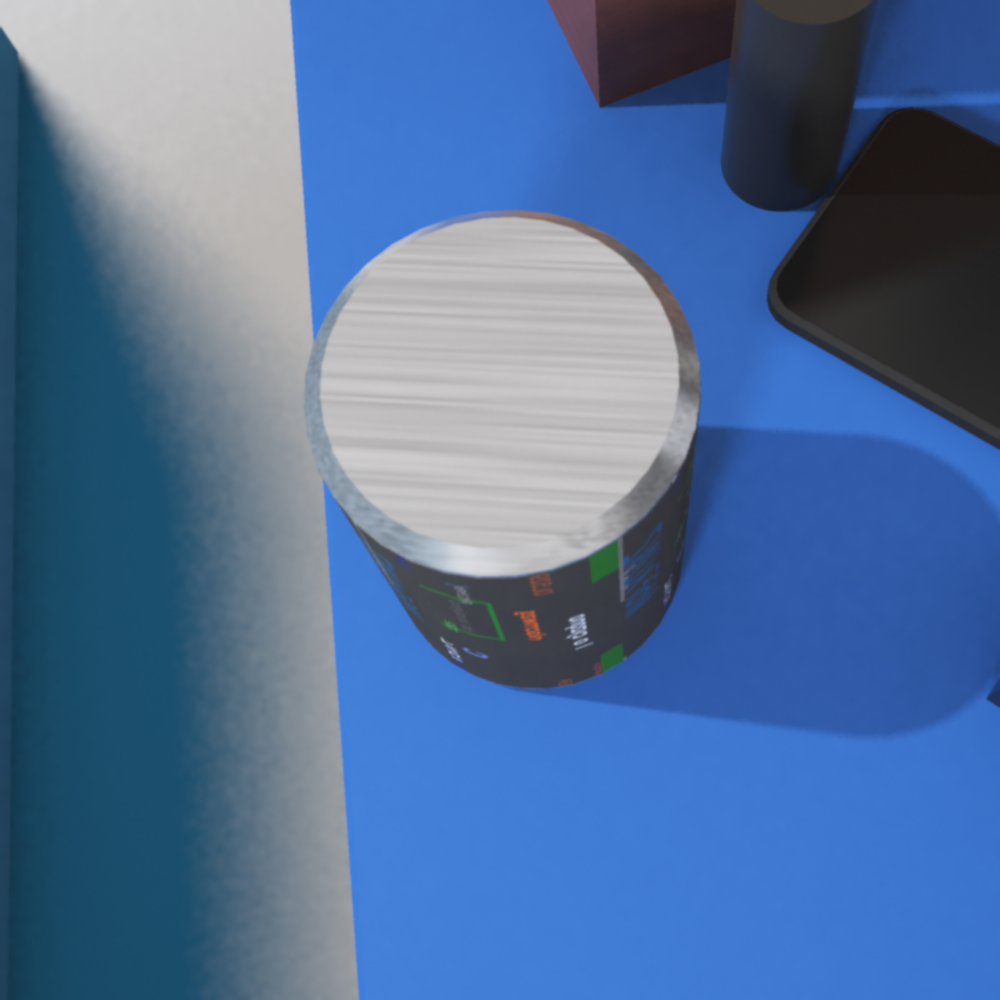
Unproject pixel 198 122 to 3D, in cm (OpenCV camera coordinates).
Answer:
(-24.8, -31.1, 113.4)

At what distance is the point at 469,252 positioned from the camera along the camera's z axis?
0.855 ft

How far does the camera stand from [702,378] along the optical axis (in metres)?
0.37

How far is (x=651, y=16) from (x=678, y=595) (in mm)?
155

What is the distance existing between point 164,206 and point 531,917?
89.8cm

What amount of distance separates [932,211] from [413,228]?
14.2 centimetres

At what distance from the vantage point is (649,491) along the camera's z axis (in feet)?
0.80

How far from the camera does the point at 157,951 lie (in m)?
0.92

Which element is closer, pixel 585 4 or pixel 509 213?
pixel 509 213

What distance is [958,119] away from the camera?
1.263ft

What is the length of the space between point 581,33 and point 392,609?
0.552 ft

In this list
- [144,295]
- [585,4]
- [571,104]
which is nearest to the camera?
[585,4]

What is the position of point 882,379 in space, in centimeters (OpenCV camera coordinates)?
(9.9, -3.1, 35.8)

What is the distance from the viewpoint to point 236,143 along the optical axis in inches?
44.26

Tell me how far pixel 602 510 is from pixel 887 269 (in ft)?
0.53

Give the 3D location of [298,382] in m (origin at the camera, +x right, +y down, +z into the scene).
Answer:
(-0.153, -0.089, 1.048)

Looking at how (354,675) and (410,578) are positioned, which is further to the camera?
(354,675)

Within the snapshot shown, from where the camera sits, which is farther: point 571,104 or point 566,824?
point 571,104

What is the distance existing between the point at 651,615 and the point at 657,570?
0.03 m

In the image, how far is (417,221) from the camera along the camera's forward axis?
1.281 feet

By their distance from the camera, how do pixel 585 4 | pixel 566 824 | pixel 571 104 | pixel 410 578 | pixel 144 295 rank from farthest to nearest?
pixel 144 295, pixel 571 104, pixel 585 4, pixel 566 824, pixel 410 578

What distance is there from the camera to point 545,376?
0.823 ft

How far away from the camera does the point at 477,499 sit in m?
0.24
